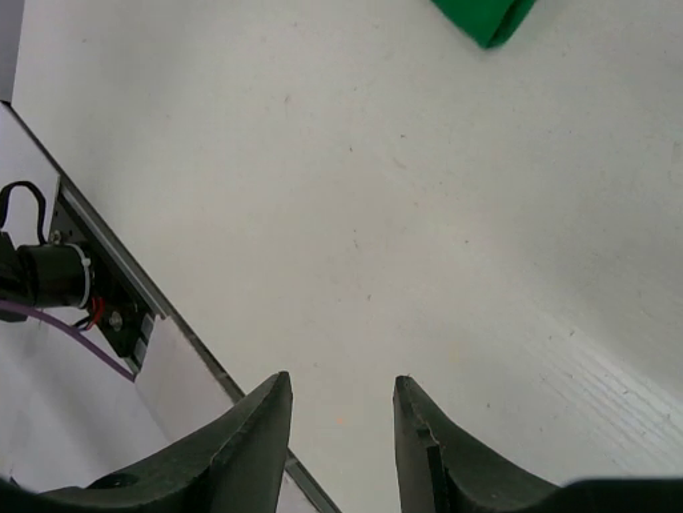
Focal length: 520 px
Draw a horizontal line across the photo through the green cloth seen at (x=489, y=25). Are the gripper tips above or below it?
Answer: Below.
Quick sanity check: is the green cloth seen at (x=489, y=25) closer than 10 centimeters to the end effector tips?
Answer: No.
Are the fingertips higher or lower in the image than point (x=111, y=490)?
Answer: Higher.
